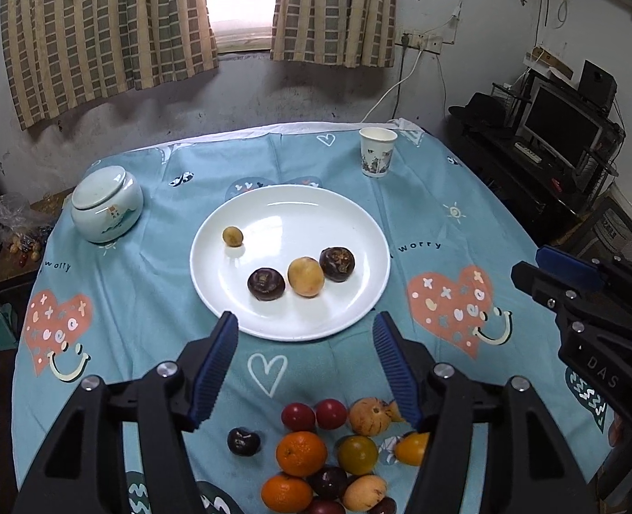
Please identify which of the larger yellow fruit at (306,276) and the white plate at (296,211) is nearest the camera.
the larger yellow fruit

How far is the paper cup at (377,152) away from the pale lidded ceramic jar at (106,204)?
roughly 18.3 in

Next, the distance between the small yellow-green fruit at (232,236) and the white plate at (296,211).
roughly 4.3 in

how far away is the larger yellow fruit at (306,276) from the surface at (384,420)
roughly 7.0 in

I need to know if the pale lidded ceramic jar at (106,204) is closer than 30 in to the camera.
yes

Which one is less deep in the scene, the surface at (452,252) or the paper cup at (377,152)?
the surface at (452,252)

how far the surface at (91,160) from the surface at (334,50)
roughly 42.3 in

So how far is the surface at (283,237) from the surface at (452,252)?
roughly 10.3 in

